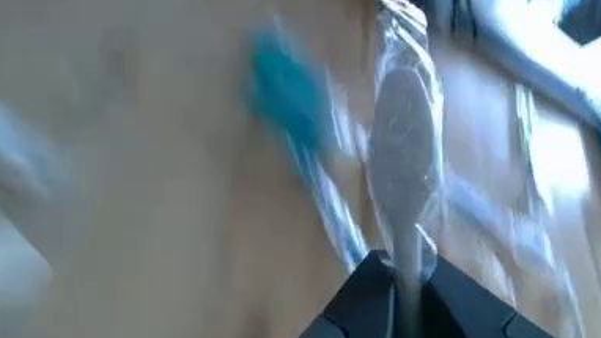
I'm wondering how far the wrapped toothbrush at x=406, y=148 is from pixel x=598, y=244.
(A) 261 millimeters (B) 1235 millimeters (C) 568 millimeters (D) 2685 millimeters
(C) 568 millimeters
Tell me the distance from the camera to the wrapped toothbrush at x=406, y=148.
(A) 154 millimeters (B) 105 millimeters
(B) 105 millimeters
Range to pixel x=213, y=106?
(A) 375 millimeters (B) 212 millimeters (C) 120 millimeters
(A) 375 millimeters
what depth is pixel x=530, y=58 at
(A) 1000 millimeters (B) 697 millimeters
(B) 697 millimeters
